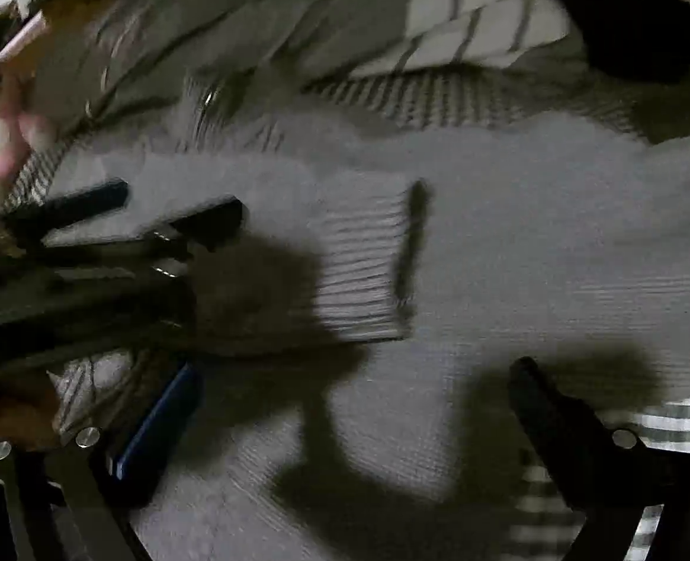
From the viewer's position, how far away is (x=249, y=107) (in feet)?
1.004

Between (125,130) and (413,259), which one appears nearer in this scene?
(413,259)

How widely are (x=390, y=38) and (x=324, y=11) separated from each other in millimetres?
79

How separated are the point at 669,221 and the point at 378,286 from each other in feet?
0.566

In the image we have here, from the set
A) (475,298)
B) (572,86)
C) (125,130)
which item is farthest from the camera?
(125,130)

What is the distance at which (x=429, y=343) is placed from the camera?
168 mm

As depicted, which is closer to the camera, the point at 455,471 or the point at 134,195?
the point at 455,471

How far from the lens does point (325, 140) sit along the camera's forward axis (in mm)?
268

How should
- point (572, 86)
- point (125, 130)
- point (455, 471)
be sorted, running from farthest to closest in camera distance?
point (125, 130), point (572, 86), point (455, 471)

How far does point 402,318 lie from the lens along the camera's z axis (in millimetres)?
179

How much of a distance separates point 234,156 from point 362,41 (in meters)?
0.168

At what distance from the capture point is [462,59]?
294mm

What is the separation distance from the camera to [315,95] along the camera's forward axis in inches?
12.26

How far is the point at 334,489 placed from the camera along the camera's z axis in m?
0.142

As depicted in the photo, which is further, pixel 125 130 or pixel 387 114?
pixel 125 130

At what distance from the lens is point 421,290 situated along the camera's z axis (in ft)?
0.600

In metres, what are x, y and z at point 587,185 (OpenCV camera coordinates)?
(0.136, -0.052, 0.167)

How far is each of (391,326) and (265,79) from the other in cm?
28.5

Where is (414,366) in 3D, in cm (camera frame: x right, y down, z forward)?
(3.2, 4.0, 16.4)

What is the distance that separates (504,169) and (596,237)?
67 mm

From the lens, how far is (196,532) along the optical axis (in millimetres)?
138

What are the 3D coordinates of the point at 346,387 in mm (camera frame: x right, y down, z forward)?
(1, 51, 168)

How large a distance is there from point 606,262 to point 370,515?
0.162 metres
